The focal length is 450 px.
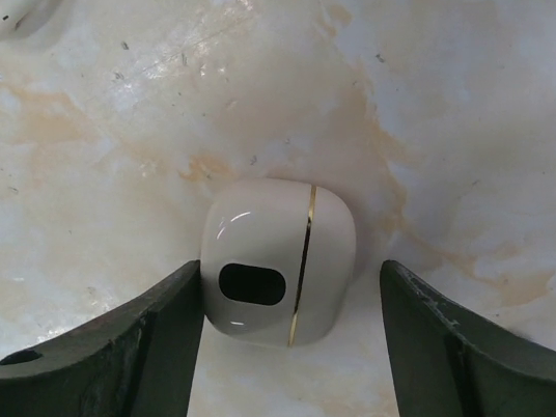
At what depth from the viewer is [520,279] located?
0.483 feet

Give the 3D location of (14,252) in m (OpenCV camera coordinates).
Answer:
(-0.089, 0.015, 0.157)

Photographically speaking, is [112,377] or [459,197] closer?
[112,377]

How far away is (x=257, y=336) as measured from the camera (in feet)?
0.45

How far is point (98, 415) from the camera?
7.0 centimetres

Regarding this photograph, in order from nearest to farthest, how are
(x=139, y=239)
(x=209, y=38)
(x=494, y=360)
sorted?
(x=494, y=360) < (x=209, y=38) < (x=139, y=239)

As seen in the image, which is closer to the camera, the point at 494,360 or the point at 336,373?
the point at 494,360

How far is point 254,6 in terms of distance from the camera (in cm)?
12.1

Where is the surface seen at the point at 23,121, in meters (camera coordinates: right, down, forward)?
(-0.076, -0.026, 0.138)

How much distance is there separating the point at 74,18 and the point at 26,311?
0.10m

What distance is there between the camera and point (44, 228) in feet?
0.50

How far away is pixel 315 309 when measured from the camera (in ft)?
0.43

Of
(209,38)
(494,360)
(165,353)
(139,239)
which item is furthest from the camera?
(139,239)

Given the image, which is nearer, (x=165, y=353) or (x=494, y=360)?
(x=494, y=360)

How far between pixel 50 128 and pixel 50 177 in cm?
1.6

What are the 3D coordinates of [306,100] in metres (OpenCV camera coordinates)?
(0.008, -0.031, 0.130)

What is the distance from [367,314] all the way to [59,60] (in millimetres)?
126

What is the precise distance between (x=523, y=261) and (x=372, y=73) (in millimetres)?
81

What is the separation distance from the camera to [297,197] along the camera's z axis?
5.00 inches

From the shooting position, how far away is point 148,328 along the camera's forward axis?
0.09 metres

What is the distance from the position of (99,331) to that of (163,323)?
16mm

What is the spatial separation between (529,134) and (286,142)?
72mm

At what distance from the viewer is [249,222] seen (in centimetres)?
12.5
